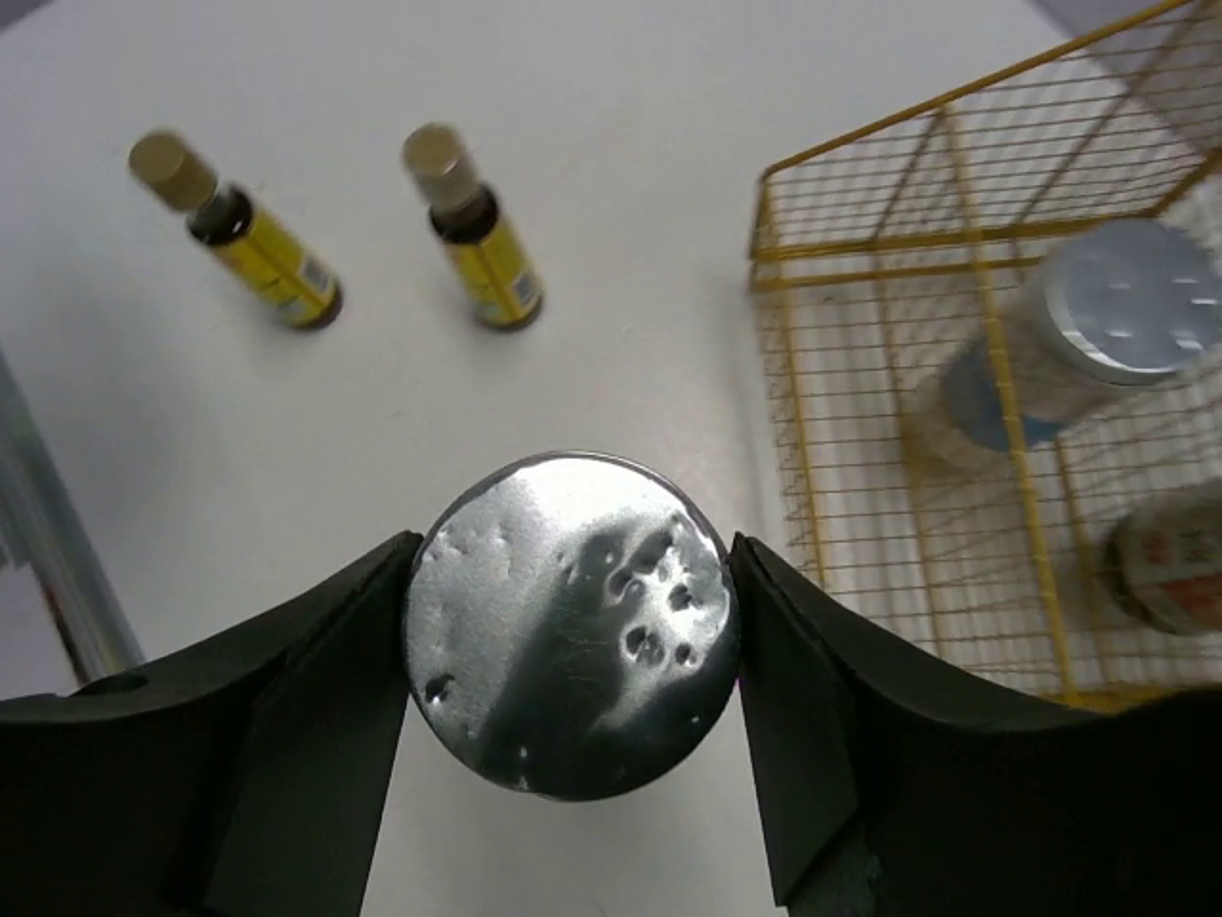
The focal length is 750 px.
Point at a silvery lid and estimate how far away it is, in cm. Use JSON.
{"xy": [1131, 287], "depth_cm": 25.0}
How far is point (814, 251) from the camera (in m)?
0.415
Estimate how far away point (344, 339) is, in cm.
47.9
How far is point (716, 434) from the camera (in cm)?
44.0
